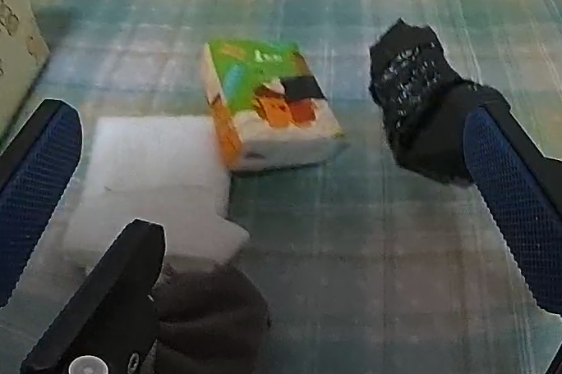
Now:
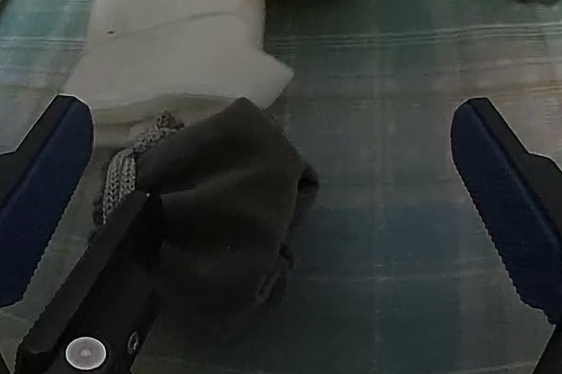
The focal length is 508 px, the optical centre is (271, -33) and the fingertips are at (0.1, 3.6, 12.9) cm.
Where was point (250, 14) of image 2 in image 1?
[218, 187]
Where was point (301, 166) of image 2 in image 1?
[267, 310]
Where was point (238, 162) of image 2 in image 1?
[231, 307]
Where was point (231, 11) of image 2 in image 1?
[204, 185]
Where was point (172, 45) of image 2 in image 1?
[156, 207]
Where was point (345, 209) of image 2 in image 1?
[284, 339]
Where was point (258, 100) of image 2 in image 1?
[222, 257]
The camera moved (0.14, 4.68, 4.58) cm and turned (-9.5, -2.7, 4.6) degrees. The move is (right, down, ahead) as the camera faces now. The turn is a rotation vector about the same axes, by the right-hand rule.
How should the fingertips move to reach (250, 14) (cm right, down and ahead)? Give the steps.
In image 1: (218, 187)
Lens distortion: too large to triangulate
Depth by eye ≈ 17.7 cm
Right of the camera = (x - centre x) * depth / focal length = (250 - 271) * 17.7 / 508 = -0.7 cm
Down from the camera = (y - centre y) * depth / focal length = (14 - (-33)) * 17.7 / 508 = 1.6 cm
Offset = (right, down, depth) - fingertips = (-0.7, 1.6, 17.7) - (0.1, 3.6, 12.9) = (-0.8, -2.0, 4.8) cm
If I closed now, would that point be between the fingertips? no
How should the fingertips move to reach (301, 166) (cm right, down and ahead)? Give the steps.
In image 1: (267, 310)
Lens distortion: too large to triangulate
Depth by eye ≈ 12.7 cm
Right of the camera ≈ 0.8 cm
Down from the camera ≈ 5.3 cm
Offset = (right, down, depth) - fingertips = (0.8, 5.3, 12.7) - (0.1, 3.6, 12.9) = (0.7, 1.7, -0.2) cm
If I closed now, would that point be between the fingertips? maybe
